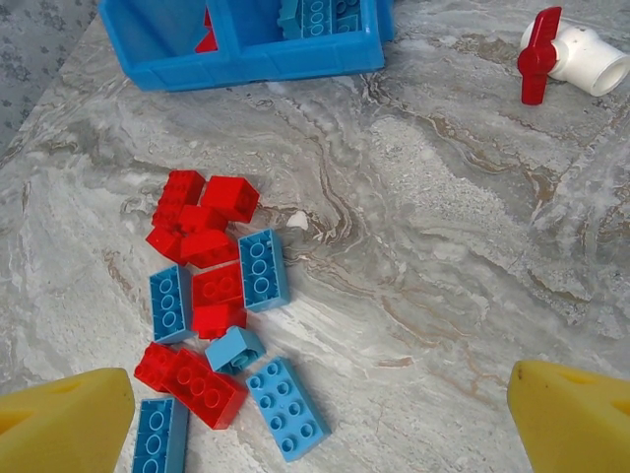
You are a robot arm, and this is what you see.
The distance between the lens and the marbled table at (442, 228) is 30.2 centimeters.
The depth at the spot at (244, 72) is 40.9 centimeters.
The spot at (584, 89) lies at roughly 29.5 centimeters from the camera.
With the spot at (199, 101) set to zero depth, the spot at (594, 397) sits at -40.0 centimeters.
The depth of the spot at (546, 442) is 8.0 centimeters.
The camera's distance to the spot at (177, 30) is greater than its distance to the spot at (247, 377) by 19.6 centimeters.
